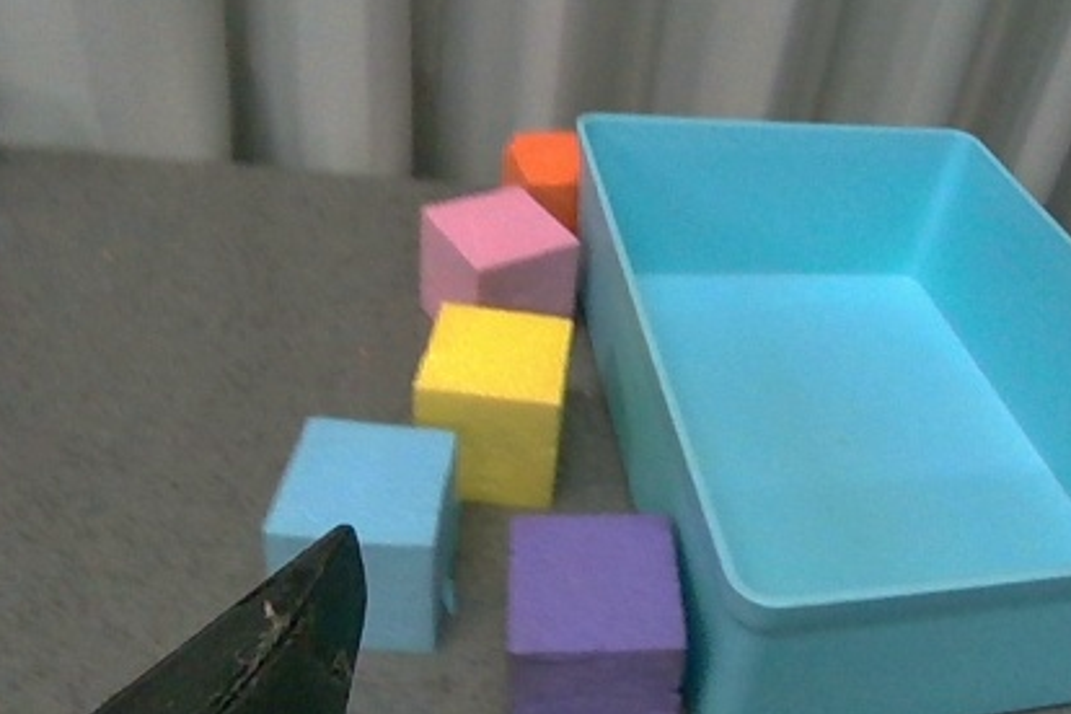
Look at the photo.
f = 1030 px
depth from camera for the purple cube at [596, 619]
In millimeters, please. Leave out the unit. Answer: 337
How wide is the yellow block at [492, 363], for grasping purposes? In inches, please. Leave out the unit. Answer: 2.3
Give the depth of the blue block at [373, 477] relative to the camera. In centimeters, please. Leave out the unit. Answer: 37.3
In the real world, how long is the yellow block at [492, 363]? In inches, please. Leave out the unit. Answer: 3.3
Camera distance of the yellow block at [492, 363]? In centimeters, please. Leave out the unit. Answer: 42.8
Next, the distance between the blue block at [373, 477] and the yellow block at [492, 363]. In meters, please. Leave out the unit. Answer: 0.075
